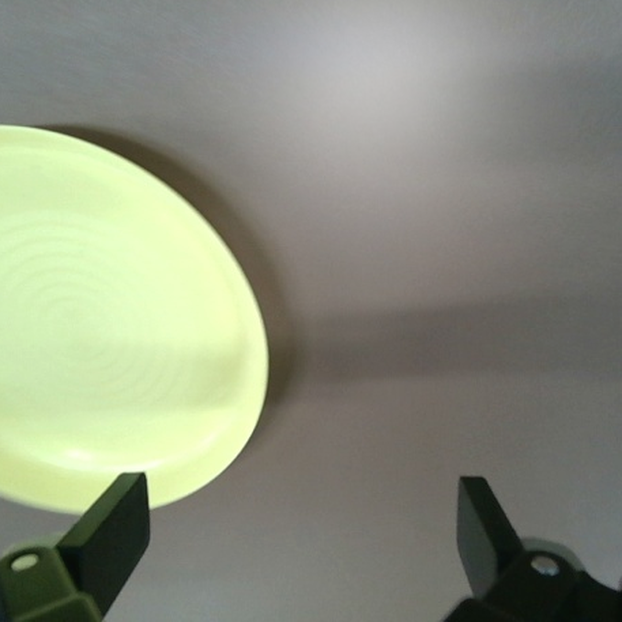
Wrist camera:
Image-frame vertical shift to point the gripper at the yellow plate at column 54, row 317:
Up.
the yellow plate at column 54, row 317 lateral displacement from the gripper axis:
Left 11.9 cm.
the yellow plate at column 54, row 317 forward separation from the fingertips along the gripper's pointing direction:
7.9 cm.
